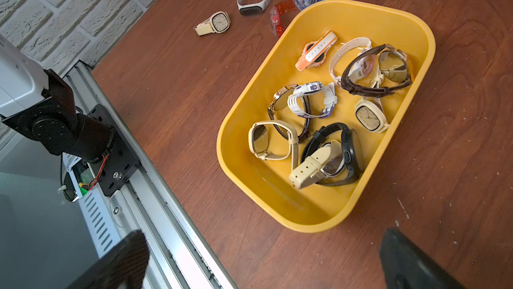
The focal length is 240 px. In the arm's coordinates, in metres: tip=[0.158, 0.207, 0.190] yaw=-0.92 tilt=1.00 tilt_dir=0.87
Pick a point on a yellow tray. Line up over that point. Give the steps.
Yellow tray: at (310, 210)
Going straight down, the gripper lands at: (326, 248)
Gap right in the image: about -0.012 m
Gap up in the image: about 0.035 m
Image right, in the arm's axes = (cos(yaw), sin(yaw)) = (cos(-0.92), sin(-0.92)) = (0.606, -0.796)
Image up, in the arm's axes = (-sin(yaw), cos(yaw)) = (0.796, 0.606)
Move = gap right * image right + gap up * image up = -0.012 * (0.606, -0.796) + 0.035 * (0.796, 0.606) = (0.021, 0.031) m
Target = tip + move = (0.158, 0.207) + (0.021, 0.031) = (0.179, 0.238) m
Length of the move = sqrt(0.021^2 + 0.031^2) = 0.037 m
Lined up already (within 0.02 m)? 0.037 >= 0.02, so no
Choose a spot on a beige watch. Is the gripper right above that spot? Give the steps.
Beige watch: at (216, 25)
Going straight down, the gripper lands at: (326, 248)
Gap right in the image: about -0.165 m
Gap up in the image: about 0.348 m
Image right, in the arm's axes = (cos(yaw), sin(yaw)) = (cos(-0.92), sin(-0.92)) = (0.606, -0.796)
Image up, in the arm's axes = (-sin(yaw), cos(yaw)) = (0.796, 0.606)
Move = gap right * image right + gap up * image up = -0.165 * (0.606, -0.796) + 0.348 * (0.796, 0.606) = (0.177, 0.342) m
Target = tip + move = (0.158, 0.207) + (0.177, 0.342) = (0.335, 0.549) m
Length of the move = sqrt(0.177^2 + 0.342^2) = 0.385 m
Lined up (within 0.02 m)? 0.385 >= 0.02, so no
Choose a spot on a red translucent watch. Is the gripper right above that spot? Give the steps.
Red translucent watch: at (287, 5)
Going straight down, the gripper lands at: (326, 248)
Gap right in the image: about -0.025 m
Gap up in the image: about 0.334 m
Image right, in the arm's axes = (cos(yaw), sin(yaw)) = (cos(-0.92), sin(-0.92)) = (0.606, -0.796)
Image up, in the arm's axes = (-sin(yaw), cos(yaw)) = (0.796, 0.606)
Move = gap right * image right + gap up * image up = -0.025 * (0.606, -0.796) + 0.334 * (0.796, 0.606) = (0.251, 0.222) m
Target = tip + move = (0.158, 0.207) + (0.251, 0.222) = (0.409, 0.429) m
Length of the move = sqrt(0.251^2 + 0.222^2) = 0.335 m
Lined up (within 0.02 m)? 0.335 >= 0.02, so no
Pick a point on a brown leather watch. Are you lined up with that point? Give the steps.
Brown leather watch: at (376, 92)
Going straight down, the gripper lands at: (326, 248)
Gap right in the image: about 0.075 m
Gap up in the image: about 0.139 m
Image right, in the arm's axes = (cos(yaw), sin(yaw)) = (cos(-0.92), sin(-0.92)) = (0.606, -0.796)
Image up, in the arm's axes = (-sin(yaw), cos(yaw)) = (0.796, 0.606)
Move = gap right * image right + gap up * image up = 0.075 * (0.606, -0.796) + 0.139 * (0.796, 0.606) = (0.156, 0.025) m
Target = tip + move = (0.158, 0.207) + (0.156, 0.025) = (0.314, 0.232) m
Length of the move = sqrt(0.156^2 + 0.025^2) = 0.158 m
Lined up (within 0.02 m)? 0.158 >= 0.02, so no
